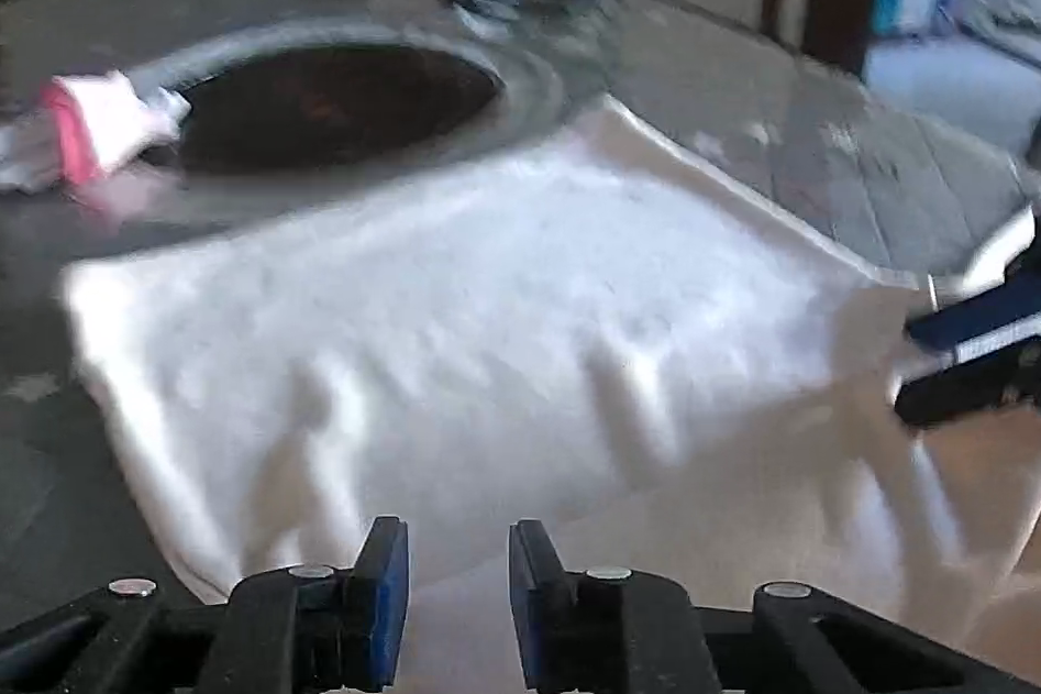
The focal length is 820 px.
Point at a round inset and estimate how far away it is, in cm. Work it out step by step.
Pixel: (328, 105)
Edges: (185, 124), (499, 83)
Size in pixels = sqrt((499 - 185)^2 + (124 - 83)^2) = 317 px
Physical size: about 19.7 cm
Depth = focal length * physical size / size in pixels = 820 * 19.7 / 317 = 51.0 cm
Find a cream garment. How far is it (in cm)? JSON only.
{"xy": [584, 333], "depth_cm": 28.5}
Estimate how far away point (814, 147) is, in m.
0.424
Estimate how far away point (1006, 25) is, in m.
3.145
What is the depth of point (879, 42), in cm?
267.0
